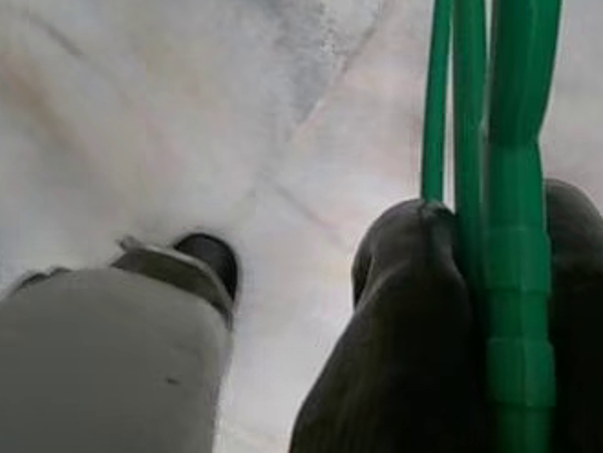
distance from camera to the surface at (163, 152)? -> Approx. 0.621 m.
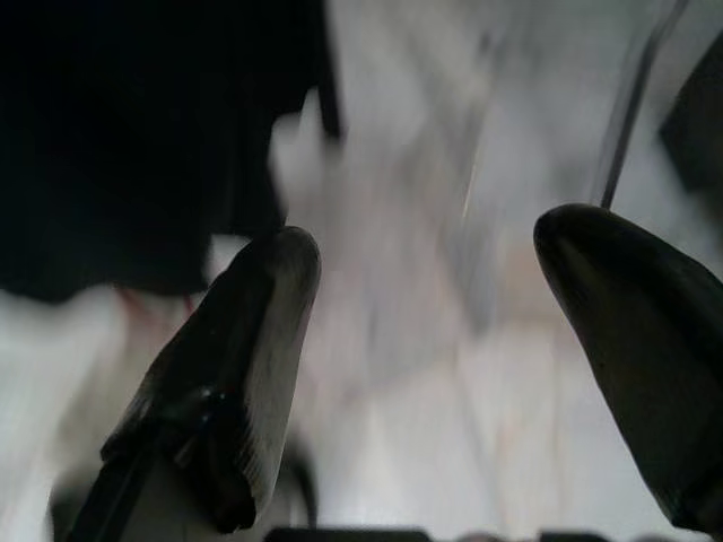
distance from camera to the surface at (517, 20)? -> Approx. 0.813 m.
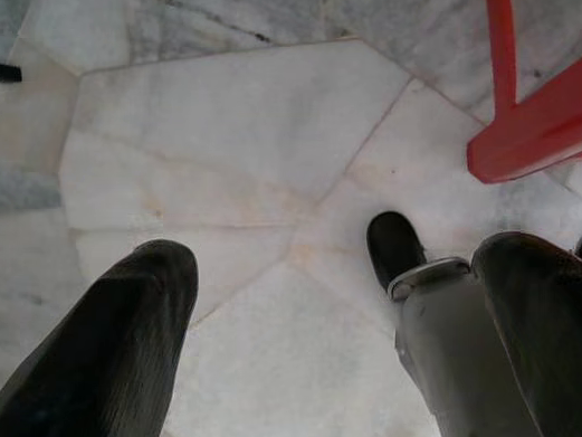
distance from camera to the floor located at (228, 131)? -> Approx. 0.666 m.
